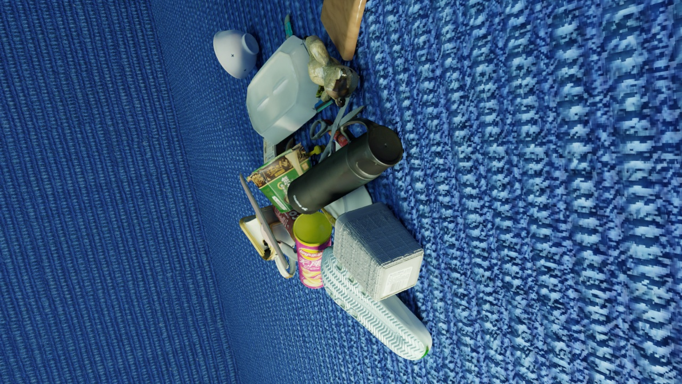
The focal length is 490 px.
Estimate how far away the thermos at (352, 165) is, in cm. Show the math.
Edges: (288, 202), (392, 129)
Actual size parallel to the image plane ≈ 19.6 cm
Apparent size = √((392 − 288)² + (202 − 129)²) = 127 px
Depth = focal length × actual size ÷ apparent size = 490 × 19.6 ÷ 127 = 75.6 cm
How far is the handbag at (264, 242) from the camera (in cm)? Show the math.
Edges: (252, 214), (292, 277)
Actual size parallel to the image plane ≈ 17.8 cm
Apparent size = √((292 − 252)² + (277 − 214)²) = 75 px
Depth = focal length × actual size ÷ apparent size = 490 × 17.8 ÷ 75 = 116.3 cm
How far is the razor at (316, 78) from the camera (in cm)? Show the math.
Edges: (313, 35), (326, 107)
Actual size parallel to the image plane ≈ 12.7 cm
Apparent size = √((326 − 313)² + (107 − 35)²) = 73 px
Depth = focal length × actual size ÷ apparent size = 490 × 12.7 ÷ 73 = 85.2 cm
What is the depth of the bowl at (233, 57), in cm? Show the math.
Edges: (236, 29), (236, 78)
Actual size parallel to the image plane ≈ 11.2 cm
Apparent size = 78 − 29 = 49 px
Depth = focal length × actual size ÷ apparent size = 490 × 11.2 ÷ 49 = 112.0 cm
